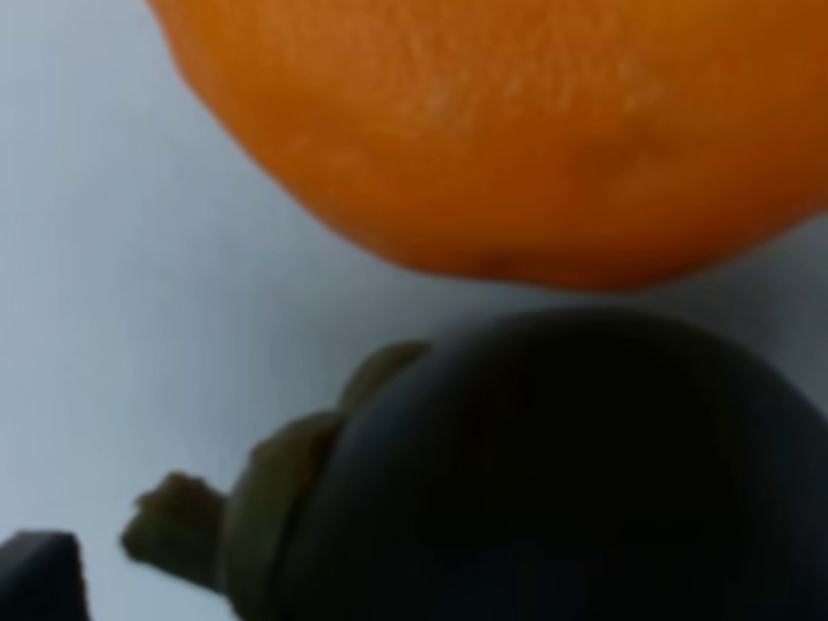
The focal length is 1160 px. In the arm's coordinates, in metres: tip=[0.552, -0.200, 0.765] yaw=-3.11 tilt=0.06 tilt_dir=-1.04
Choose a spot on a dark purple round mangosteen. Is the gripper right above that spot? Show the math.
Dark purple round mangosteen: at (582, 532)
Going straight down, the gripper lands at: (533, 449)
Gap right in the image ~ 0.004 m
Gap up in the image ~ 0.019 m, after correcting for the viewing angle (in raw pixels, the point is below the landing spot)
Image right, in the arm's axes = (cos(yaw), sin(yaw)) = (cos(-3.11), sin(-3.11)) = (-1.000, -0.032)
Image up, in the arm's axes = (-sin(yaw), cos(yaw)) = (0.032, -1.000)
Move = gap right * image right + gap up * image up = 0.004 * (-1.000, -0.032) + 0.019 * (0.032, -1.000) = (-0.003, -0.019) m
New position = tip + move = (0.552, -0.200) + (-0.003, -0.019) = (0.549, -0.219) m
Distance to move = sqrt((-0.003)**2 + (-0.019)**2) = 0.019 m
Lined up (within 0.02 m)? 0.019 < 0.02, so yes
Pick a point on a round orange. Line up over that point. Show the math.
Round orange: at (555, 30)
Going straight down, the gripper lands at: (533, 449)
Gap right in the image ~ 0.001 m
Gap up in the image ~ 0.058 m
Image right, in the arm's axes = (cos(yaw), sin(yaw)) = (cos(-3.11), sin(-3.11)) = (-1.000, -0.032)
Image up, in the arm's axes = (-sin(yaw), cos(yaw)) = (0.032, -1.000)
Move = gap right * image right + gap up * image up = 0.001 * (-1.000, -0.032) + 0.058 * (0.032, -1.000) = (0.001, -0.058) m
New position = tip + move = (0.552, -0.200) + (0.001, -0.058) = (0.553, -0.258) m
Distance to move = sqrt(0.001**2 + (-0.058)**2) = 0.058 m
Lined up to begin with (within 0.02 m)? 0.058 >= 0.02, so no
